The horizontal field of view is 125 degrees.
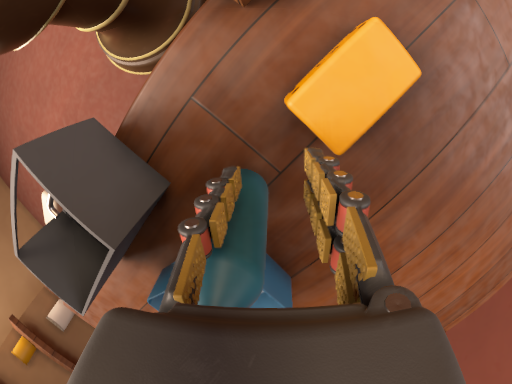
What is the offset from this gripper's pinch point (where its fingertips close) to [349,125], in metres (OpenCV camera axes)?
(0.068, -0.053, 0.017)

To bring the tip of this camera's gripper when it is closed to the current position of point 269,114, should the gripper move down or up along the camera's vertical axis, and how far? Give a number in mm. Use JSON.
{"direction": "up", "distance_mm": 76}

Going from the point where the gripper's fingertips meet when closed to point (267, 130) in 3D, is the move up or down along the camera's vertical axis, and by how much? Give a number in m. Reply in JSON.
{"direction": "up", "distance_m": 0.061}

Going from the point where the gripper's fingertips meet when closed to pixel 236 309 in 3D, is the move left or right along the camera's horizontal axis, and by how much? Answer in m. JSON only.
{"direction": "left", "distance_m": 0.017}

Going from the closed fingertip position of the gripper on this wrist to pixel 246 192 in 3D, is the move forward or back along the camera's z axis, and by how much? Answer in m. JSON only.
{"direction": "forward", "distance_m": 0.042}

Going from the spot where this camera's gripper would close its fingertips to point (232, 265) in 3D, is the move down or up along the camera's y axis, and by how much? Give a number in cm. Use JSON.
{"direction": "down", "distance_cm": 4.7}

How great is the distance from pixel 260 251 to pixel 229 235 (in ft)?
0.084

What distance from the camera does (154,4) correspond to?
1.714ft

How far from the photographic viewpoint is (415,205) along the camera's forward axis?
0.882 feet

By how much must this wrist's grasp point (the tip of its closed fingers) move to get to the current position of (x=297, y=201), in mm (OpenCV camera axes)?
(38, 15, 109)

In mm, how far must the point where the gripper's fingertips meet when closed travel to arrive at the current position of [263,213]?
43

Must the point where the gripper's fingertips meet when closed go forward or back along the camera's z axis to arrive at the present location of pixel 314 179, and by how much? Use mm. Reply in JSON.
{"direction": "back", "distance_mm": 26}

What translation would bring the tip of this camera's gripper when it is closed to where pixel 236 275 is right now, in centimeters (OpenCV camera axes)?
(-2.3, 5.3, -3.7)

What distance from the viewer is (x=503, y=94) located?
17.9cm

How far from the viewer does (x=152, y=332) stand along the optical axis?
0.142 ft

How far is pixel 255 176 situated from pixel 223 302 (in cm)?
15.2

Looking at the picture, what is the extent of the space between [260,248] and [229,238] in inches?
1.03

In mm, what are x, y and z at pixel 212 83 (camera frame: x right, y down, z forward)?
(-45, -113, 223)

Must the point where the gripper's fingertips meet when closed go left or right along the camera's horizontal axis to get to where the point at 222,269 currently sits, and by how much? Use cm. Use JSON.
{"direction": "left", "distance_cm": 3.1}

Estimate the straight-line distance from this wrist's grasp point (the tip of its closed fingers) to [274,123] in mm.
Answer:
98
